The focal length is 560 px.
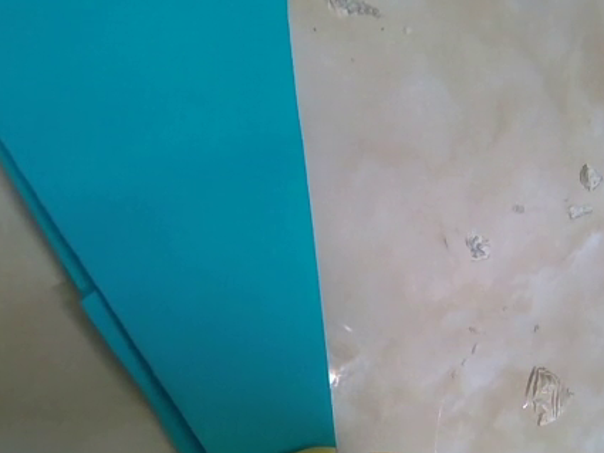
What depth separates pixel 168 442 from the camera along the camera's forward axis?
0.08 m

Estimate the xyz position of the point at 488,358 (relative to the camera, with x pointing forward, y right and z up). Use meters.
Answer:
(0.116, 0.040, -0.028)

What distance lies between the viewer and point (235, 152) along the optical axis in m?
0.09

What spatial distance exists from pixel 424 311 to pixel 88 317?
0.06m

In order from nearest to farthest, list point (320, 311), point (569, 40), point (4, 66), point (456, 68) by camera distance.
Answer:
point (4, 66), point (320, 311), point (456, 68), point (569, 40)

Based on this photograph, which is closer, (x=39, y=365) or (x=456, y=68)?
(x=39, y=365)

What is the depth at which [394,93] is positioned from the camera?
105mm

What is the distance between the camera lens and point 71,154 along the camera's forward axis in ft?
0.24

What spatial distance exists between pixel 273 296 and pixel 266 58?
37 mm

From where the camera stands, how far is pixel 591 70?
0.461 feet

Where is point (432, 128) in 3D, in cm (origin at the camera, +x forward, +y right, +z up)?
(10.9, 2.6, 1.9)

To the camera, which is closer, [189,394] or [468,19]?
[189,394]

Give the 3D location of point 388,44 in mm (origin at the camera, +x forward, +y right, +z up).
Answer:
(104, 16, 33)

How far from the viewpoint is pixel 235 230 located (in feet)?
0.28

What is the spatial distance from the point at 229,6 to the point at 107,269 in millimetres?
43

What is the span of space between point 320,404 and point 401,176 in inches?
1.73

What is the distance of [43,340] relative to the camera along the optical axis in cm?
7.2

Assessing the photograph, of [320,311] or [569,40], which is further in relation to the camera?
[569,40]

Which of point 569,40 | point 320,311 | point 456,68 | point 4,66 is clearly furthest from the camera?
point 569,40

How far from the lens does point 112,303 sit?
7.5 centimetres

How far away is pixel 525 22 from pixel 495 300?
0.06m

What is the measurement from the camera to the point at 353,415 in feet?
0.32

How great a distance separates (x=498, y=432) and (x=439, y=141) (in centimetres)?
6.4
